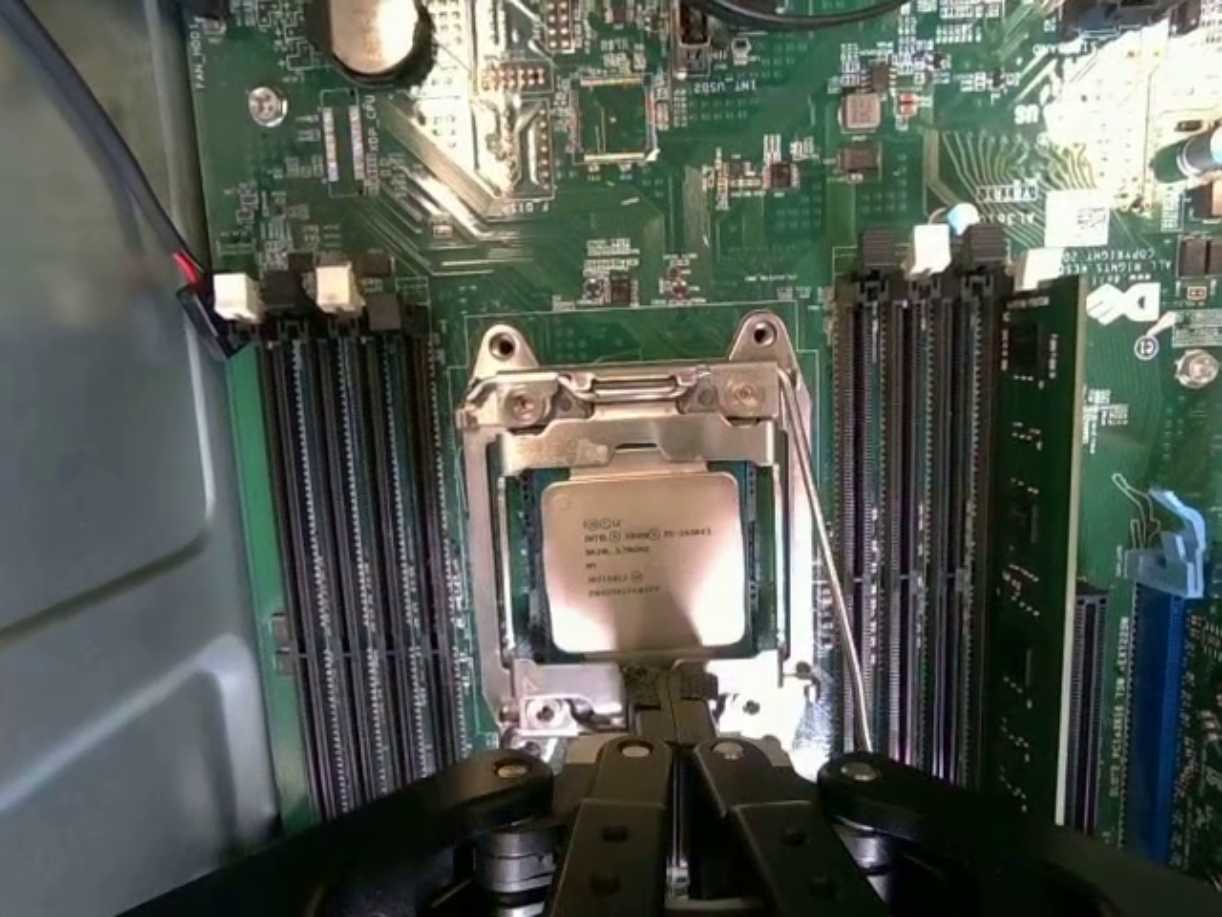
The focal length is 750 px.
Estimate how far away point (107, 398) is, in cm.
13.3
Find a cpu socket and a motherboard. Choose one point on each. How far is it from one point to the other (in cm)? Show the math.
Cpu socket: pixel (638, 511), depth ≈ 16.0 cm
Motherboard: pixel (608, 295), depth ≈ 16.2 cm
Offset across the image ≈ 4.7 cm
Depth offset = 16.2 − 16.0 = 0.2 cm
Distance = √(offset across the image² + depth offset²) = √(4.7² + 0.2²) = 4.7 cm
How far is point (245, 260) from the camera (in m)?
0.163
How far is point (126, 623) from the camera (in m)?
0.136
